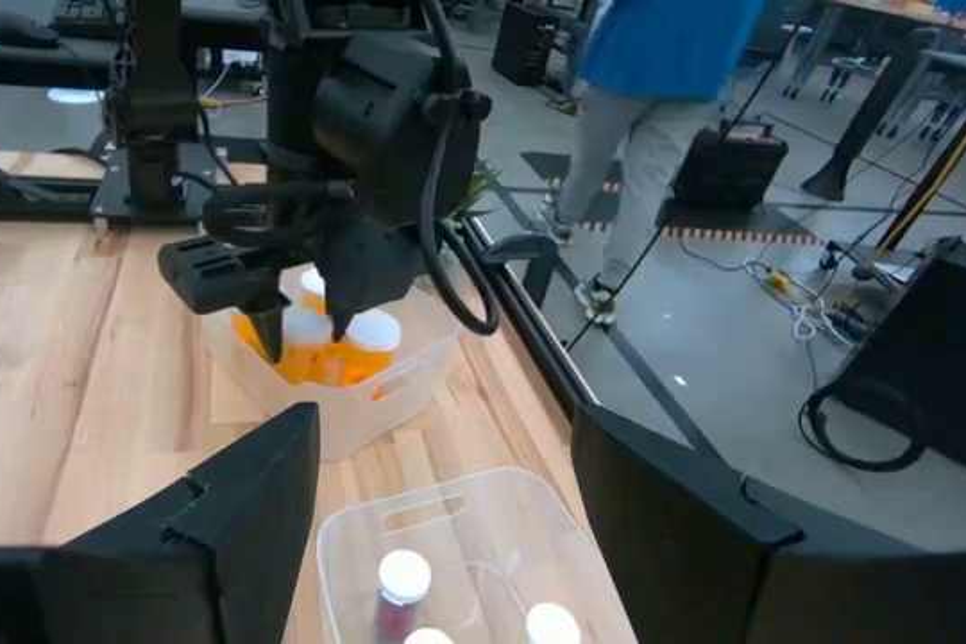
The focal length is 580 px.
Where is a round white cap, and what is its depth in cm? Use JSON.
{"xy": [405, 569], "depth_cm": 29.7}
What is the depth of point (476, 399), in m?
0.505
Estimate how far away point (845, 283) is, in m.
2.609
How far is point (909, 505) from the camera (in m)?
1.646
